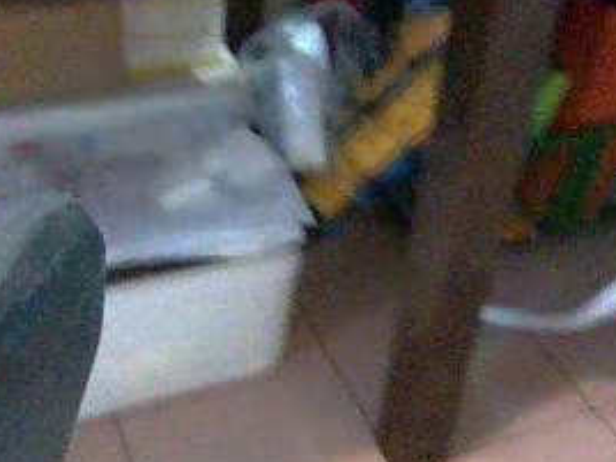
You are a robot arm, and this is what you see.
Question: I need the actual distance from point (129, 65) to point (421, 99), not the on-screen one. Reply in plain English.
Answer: Measured in 3D, the distance from point (129, 65) to point (421, 99) is 37.1 cm.

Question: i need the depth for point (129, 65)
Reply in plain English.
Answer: From the viewpoint of this photo, point (129, 65) is 114.6 cm away.

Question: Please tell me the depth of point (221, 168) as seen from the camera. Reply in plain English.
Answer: Along the camera's viewing axis, point (221, 168) is 101.9 cm out.

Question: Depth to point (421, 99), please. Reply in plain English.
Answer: The camera sees point (421, 99) at a depth of 102.2 cm.

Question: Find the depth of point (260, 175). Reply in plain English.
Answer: Point (260, 175) has a depth from the camera of 102.4 cm.

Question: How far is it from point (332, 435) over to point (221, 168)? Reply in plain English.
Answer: The 3D distance between point (332, 435) and point (221, 168) comes to 32.9 cm.

